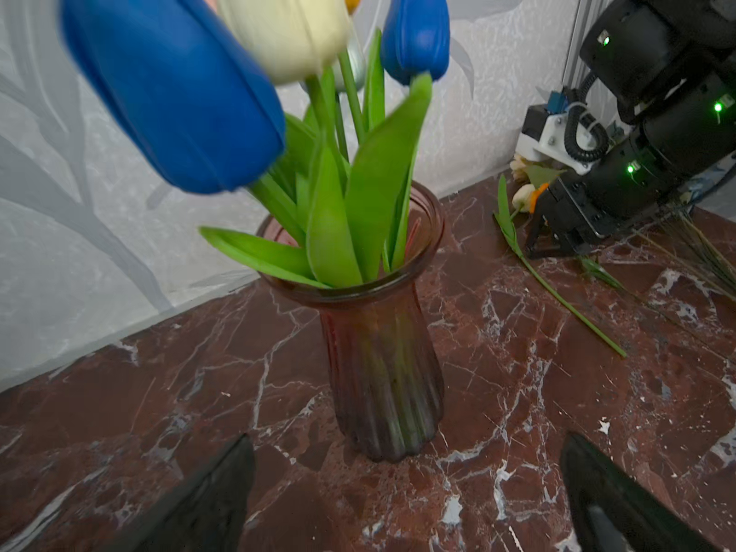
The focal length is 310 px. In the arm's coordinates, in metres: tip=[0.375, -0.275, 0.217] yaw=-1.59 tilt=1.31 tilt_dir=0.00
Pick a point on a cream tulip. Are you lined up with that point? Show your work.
Cream tulip: pixel (293, 35)
Spot straight below the gripper: below the picture
Gap right in the picture ≈ -0.020 m
Gap up in the picture ≈ 0.054 m
Picture right, in the arm's axes = (cos(yaw), sin(yaw)) = (cos(-1.59), sin(-1.59)) = (-0.019, -1.000)
Picture up, in the arm's axes = (-sin(yaw), cos(yaw)) = (1.000, -0.019)
Move = gap right × picture right + gap up × picture up = -0.020 × (-0.019, -1.000) + 0.054 × (1.000, -0.019) = (0.054, 0.019) m
Target = tip + move = (0.375, -0.275) + (0.054, 0.019) = (0.429, -0.256) m
Distance to move = √(0.054² + 0.019²) = 0.057 m
Lined up (within 0.02 m)? 0.057 ≥ 0.02, so no
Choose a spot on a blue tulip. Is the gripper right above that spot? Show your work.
Blue tulip: pixel (179, 83)
Spot straight below the gripper: below the picture
Gap right in the picture ≈ -0.036 m
Gap up in the picture ≈ 0.029 m
Picture right, in the arm's axes = (cos(yaw), sin(yaw)) = (cos(-1.59), sin(-1.59)) = (-0.019, -1.000)
Picture up, in the arm's axes = (-sin(yaw), cos(yaw)) = (1.000, -0.019)
Move = gap right × picture right + gap up × picture up = -0.036 × (-0.019, -1.000) + 0.029 × (1.000, -0.019) = (0.030, 0.035) m
Target = tip + move = (0.375, -0.275) + (0.030, 0.035) = (0.405, -0.240) m
Distance to move = √(0.030² + 0.035²) = 0.046 m
Lined up (within 0.02 m)? 0.046 ≥ 0.02, so no
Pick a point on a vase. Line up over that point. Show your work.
Vase: pixel (385, 372)
Spot straight below the gripper: below the picture
Gap right in the picture ≈ -0.018 m
Gap up in the picture ≈ 0.078 m
Picture right, in the arm's axes = (cos(yaw), sin(yaw)) = (cos(-1.59), sin(-1.59)) = (-0.019, -1.000)
Picture up, in the arm's axes = (-sin(yaw), cos(yaw)) = (1.000, -0.019)
Move = gap right × picture right + gap up × picture up = -0.018 × (-0.019, -1.000) + 0.078 × (1.000, -0.019) = (0.078, 0.017) m
Target = tip + move = (0.375, -0.275) + (0.078, 0.017) = (0.453, -0.258) m
Distance to move = √(0.078² + 0.017²) = 0.080 m
Lined up before moving (within 0.02 m)? 0.080 ≥ 0.02, so no
